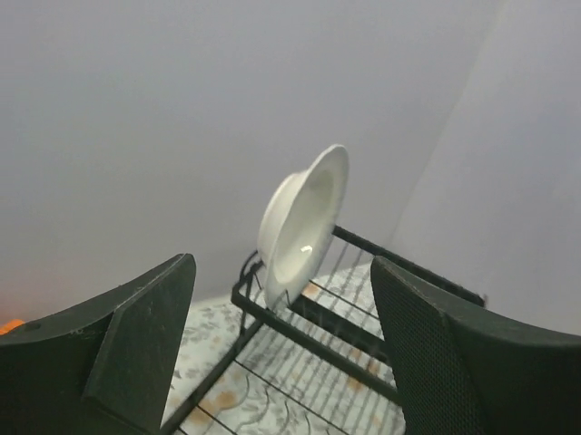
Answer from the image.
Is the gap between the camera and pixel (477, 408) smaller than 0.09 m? Yes.
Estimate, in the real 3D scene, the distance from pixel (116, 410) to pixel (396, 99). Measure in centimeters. Approximately 64 cm.
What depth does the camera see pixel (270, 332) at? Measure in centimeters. Estimated at 63 cm.
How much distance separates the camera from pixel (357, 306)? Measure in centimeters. It's about 72 cm away.
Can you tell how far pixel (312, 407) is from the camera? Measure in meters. The depth is 0.55 m.
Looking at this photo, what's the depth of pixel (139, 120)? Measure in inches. It's roughly 17 in from the lens.
